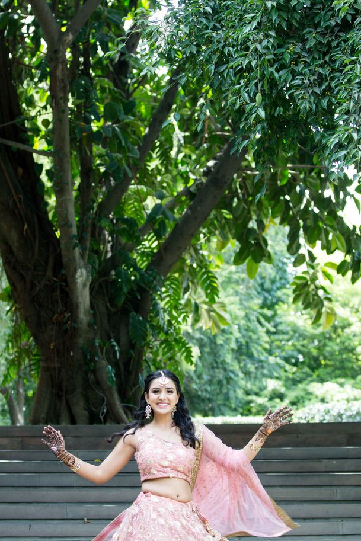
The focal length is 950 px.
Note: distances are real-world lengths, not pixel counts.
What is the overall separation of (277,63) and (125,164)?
155 inches

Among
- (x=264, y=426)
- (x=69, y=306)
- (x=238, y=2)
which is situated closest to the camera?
(x=264, y=426)

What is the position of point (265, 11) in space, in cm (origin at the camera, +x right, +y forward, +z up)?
(61, 681, 186)

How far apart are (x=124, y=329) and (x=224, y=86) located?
5.30 metres

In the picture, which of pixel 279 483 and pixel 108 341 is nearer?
pixel 279 483

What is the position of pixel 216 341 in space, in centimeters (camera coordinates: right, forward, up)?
(96, 2526, -190)

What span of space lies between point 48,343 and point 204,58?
5.15m

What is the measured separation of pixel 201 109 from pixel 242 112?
0.63m

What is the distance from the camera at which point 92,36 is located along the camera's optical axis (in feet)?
37.1

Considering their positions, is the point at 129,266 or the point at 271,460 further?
the point at 129,266

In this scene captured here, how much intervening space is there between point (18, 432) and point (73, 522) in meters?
2.18

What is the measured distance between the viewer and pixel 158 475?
17.8 feet

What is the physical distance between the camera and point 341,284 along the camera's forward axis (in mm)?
28775

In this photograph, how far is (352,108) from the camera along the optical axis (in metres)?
6.28

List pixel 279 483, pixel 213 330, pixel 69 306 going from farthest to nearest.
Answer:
1. pixel 213 330
2. pixel 69 306
3. pixel 279 483

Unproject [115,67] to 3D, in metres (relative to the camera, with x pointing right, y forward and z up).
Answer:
(-0.83, 12.01, 2.58)

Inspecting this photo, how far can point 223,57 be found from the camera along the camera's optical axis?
7.41 metres

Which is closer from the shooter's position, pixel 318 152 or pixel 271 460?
pixel 318 152

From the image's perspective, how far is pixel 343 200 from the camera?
10857mm

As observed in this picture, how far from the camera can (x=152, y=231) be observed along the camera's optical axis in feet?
42.3

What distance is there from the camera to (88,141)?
36.7 feet

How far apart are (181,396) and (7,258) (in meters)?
6.25

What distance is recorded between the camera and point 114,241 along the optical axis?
12.0 meters
